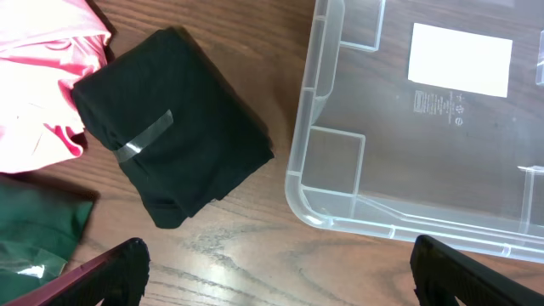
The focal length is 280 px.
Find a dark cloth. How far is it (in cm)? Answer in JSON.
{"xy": [210, 150], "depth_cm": 26.7}
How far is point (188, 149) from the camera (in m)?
0.263
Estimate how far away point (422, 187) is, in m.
0.319
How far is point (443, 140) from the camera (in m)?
0.324
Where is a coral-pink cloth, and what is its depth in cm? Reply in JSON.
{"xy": [55, 35], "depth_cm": 26.9}
